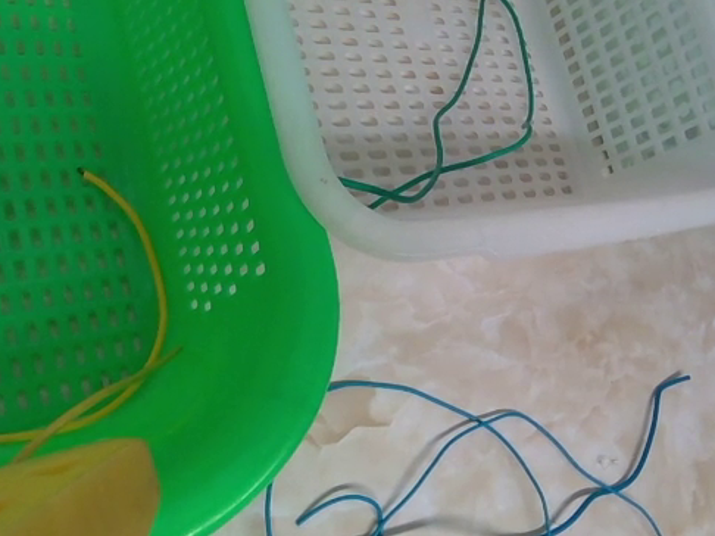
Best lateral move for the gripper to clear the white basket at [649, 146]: left.
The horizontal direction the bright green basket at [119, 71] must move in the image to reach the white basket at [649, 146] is right.
